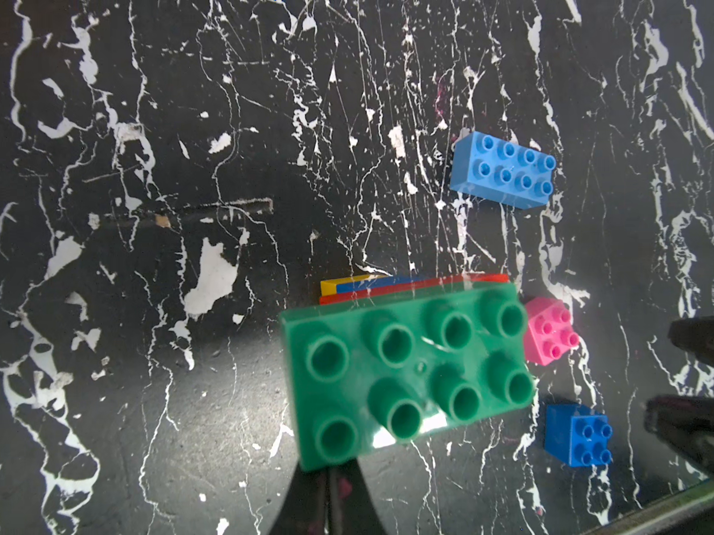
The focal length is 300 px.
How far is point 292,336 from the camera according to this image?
0.07 metres

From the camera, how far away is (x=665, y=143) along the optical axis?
0.28 metres

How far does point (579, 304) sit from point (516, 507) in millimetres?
146

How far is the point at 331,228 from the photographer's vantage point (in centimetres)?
18.6

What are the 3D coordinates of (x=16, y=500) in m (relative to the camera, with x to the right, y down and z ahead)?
(-0.169, 0.108, 0.134)

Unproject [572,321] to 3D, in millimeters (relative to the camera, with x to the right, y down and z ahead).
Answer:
(162, 38, 247)

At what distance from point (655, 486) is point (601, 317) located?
0.461 feet

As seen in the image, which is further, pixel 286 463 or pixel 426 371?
pixel 286 463

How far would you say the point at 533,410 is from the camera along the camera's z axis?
23.5cm

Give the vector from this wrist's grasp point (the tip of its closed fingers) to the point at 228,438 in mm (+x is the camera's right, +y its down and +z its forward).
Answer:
(-65, 43, 71)

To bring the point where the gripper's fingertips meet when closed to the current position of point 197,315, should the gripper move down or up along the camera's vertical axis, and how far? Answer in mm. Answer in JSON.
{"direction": "up", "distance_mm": 23}

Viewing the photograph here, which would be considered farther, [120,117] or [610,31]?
[610,31]

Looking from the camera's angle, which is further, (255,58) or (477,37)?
(477,37)

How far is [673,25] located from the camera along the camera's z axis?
0.936 feet

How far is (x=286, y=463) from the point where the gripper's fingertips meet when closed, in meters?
0.11

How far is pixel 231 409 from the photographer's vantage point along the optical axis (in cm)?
16.7

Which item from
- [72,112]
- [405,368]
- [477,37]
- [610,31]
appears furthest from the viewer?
[610,31]

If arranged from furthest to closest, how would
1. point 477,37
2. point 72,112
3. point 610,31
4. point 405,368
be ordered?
1. point 610,31
2. point 477,37
3. point 72,112
4. point 405,368

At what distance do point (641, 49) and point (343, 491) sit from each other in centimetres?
38.4

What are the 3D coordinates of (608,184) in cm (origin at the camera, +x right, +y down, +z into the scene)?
(19.9, -6.3, 26.0)

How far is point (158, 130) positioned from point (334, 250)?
0.12 m

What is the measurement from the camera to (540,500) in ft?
0.78

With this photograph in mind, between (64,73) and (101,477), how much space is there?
200 millimetres

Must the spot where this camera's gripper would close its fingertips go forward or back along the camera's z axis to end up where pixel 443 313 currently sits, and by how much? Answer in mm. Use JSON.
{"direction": "back", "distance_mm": 23}

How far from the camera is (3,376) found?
0.434ft

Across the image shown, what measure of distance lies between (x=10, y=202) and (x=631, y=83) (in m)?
0.44

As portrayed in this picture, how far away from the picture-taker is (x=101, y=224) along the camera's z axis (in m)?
0.15
